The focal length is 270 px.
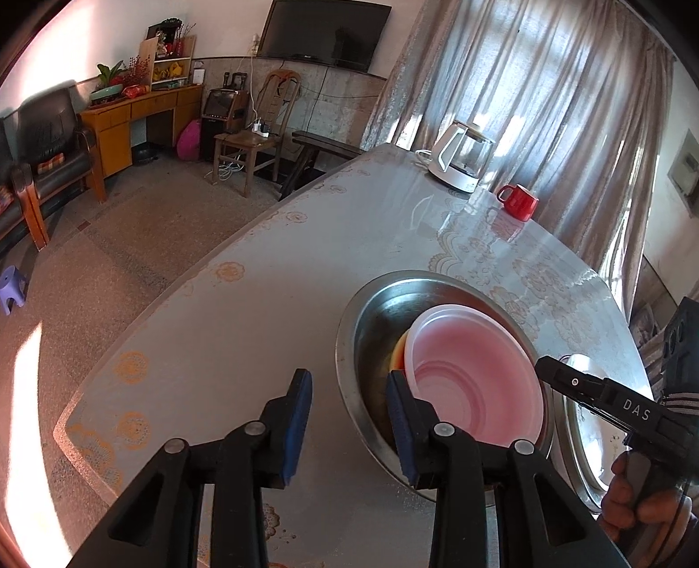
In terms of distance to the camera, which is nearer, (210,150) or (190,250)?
(190,250)

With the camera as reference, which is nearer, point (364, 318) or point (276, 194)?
point (364, 318)

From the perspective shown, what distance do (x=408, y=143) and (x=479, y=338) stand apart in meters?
1.851

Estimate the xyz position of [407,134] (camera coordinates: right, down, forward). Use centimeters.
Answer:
(39.8, -103.4, 163.9)

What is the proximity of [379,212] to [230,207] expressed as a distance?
1581mm

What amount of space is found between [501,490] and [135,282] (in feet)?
4.871

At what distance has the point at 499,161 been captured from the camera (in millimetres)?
1475

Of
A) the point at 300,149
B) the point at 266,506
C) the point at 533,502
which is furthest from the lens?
the point at 300,149

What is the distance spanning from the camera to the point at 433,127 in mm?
1555

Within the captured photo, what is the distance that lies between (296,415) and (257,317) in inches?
5.27

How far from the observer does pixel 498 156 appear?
145.0 centimetres

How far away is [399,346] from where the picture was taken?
150 mm

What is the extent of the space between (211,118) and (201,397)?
8.211ft

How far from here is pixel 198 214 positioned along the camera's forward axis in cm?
152.3

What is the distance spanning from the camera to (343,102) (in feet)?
5.591

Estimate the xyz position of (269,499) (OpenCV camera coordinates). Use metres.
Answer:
(-0.045, 0.121, 0.114)

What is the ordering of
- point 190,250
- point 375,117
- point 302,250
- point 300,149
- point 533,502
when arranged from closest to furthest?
1. point 533,502
2. point 302,250
3. point 190,250
4. point 375,117
5. point 300,149

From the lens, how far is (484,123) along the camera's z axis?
137.5 cm

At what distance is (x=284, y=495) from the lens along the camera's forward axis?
0.388ft

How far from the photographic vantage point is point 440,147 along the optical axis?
1.746 feet

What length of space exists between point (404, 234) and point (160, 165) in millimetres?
2573

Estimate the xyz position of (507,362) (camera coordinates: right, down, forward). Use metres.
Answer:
(0.115, 0.055, 0.168)
